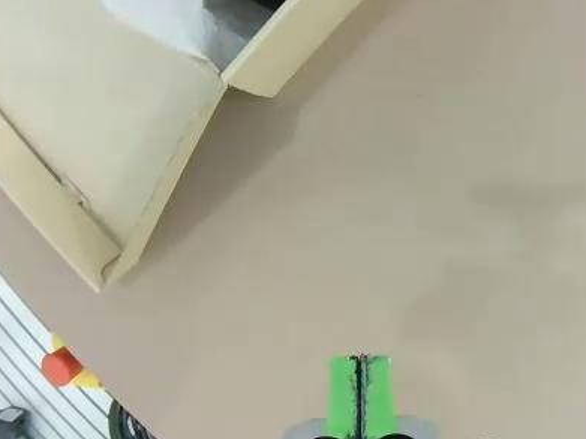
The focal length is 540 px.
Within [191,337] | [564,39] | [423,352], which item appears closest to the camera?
[564,39]

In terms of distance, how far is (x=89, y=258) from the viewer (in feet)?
1.393

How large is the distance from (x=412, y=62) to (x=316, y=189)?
11.9 centimetres

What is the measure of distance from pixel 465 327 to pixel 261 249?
17.0cm

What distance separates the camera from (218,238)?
42.8cm

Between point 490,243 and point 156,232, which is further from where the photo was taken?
point 156,232

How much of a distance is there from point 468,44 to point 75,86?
28.7 cm

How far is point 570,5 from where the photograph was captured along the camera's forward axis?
347mm

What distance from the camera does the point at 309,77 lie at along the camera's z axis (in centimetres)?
39.4

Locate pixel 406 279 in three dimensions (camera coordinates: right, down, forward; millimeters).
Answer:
(86, 46, 404)

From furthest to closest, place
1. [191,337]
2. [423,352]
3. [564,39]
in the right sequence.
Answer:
[191,337] → [423,352] → [564,39]

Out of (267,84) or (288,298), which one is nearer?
(267,84)

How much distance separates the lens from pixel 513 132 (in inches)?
14.61

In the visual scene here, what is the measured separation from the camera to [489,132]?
0.375 metres

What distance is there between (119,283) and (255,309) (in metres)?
0.124

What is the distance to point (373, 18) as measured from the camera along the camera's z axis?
37.8 cm

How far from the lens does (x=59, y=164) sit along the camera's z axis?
0.444 meters

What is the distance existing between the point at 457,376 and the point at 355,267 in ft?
0.402

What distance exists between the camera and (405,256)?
40.1cm

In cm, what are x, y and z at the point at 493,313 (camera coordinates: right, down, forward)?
(15.4, 7.3, 39.4)

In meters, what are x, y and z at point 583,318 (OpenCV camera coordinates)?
(0.228, 0.079, 0.380)

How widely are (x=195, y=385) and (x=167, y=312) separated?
0.230ft

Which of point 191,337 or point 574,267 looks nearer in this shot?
point 574,267
